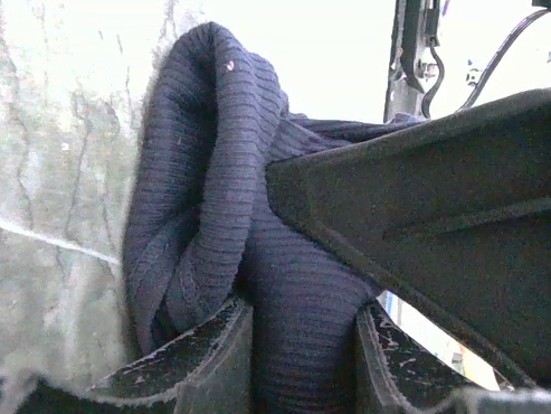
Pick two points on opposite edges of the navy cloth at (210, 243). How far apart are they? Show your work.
Actual size ≈ 5.3 cm
Opposite edges: (126, 228), (352, 270)
Size in pixels = √((352 − 126)² + (270 − 228)²) = 230 px
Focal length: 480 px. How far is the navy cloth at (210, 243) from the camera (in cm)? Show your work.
Depth = focal length × actual size ÷ size in pixels = 480 × 5.3 ÷ 230 = 11.1 cm
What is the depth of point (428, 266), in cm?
11.4
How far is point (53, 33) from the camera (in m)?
0.076
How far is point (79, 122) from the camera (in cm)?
8.3
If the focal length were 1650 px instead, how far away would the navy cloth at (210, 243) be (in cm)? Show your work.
Depth = focal length × actual size ÷ size in pixels = 1650 × 5.3 ÷ 230 = 38.0 cm
